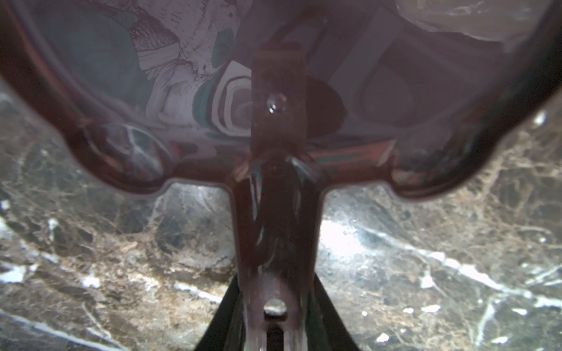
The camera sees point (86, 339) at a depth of 11.2 cm.
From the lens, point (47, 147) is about 7.4 cm away.
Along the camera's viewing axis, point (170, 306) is 10.3 cm out.
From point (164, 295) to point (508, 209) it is 16.4 cm.
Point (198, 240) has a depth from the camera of 8.9 cm.
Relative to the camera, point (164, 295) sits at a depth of 10.0 cm.
